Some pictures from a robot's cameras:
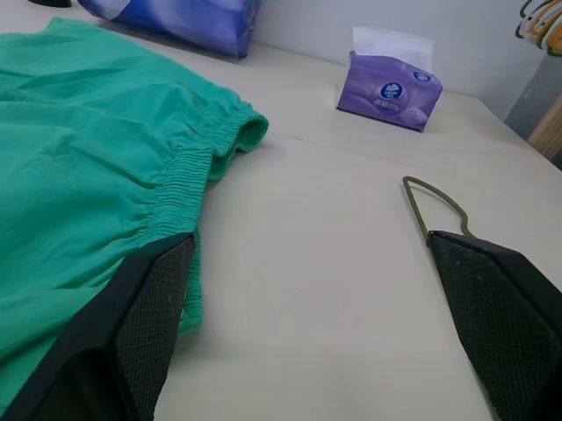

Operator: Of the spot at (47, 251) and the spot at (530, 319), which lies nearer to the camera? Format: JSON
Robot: {"estimate": "spot at (530, 319)"}
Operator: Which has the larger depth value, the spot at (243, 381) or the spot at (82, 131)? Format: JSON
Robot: {"estimate": "spot at (82, 131)"}
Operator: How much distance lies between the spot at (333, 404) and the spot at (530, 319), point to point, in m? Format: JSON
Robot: {"estimate_m": 0.100}
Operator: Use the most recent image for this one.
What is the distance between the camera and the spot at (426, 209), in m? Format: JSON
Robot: {"estimate_m": 0.297}
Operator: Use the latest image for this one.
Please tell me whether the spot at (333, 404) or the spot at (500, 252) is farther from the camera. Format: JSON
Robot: {"estimate": "spot at (333, 404)"}
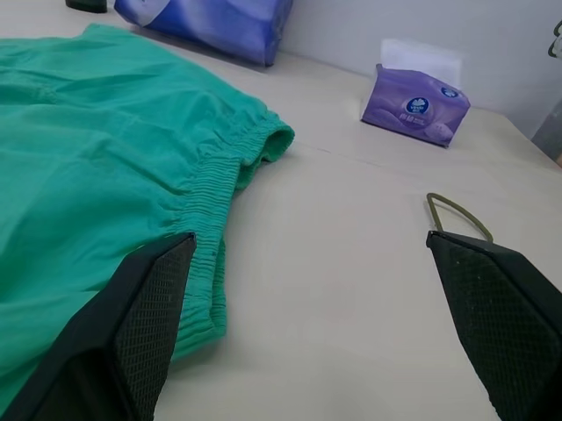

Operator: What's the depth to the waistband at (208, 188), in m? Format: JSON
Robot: {"estimate_m": 0.211}
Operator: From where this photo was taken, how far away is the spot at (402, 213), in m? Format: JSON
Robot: {"estimate_m": 0.286}
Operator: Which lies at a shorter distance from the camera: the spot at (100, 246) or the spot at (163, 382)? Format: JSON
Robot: {"estimate": "spot at (163, 382)"}
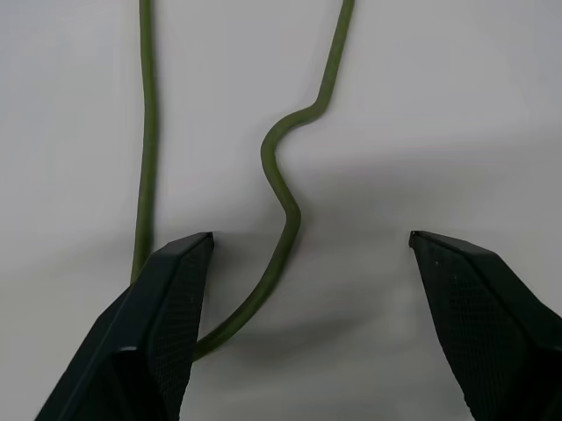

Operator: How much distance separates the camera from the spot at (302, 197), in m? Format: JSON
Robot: {"estimate_m": 0.106}
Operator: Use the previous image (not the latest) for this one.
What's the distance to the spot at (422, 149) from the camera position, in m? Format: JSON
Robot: {"estimate_m": 0.442}
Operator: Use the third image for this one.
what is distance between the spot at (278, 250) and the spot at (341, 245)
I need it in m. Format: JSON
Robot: {"estimate_m": 0.019}
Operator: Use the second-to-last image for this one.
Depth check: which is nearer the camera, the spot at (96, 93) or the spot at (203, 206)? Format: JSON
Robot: {"estimate": "spot at (203, 206)"}
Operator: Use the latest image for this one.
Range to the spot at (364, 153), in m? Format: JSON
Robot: {"estimate_m": 0.108}
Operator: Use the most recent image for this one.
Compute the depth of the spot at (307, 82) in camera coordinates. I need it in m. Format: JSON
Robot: {"estimate_m": 0.113}
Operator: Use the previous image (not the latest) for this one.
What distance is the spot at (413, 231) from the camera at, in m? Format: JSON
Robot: {"estimate_m": 0.269}
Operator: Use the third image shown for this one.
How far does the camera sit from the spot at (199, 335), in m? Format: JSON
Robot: {"estimate_m": 0.099}
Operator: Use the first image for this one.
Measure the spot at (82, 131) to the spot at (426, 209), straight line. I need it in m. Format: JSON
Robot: {"estimate_m": 0.271}
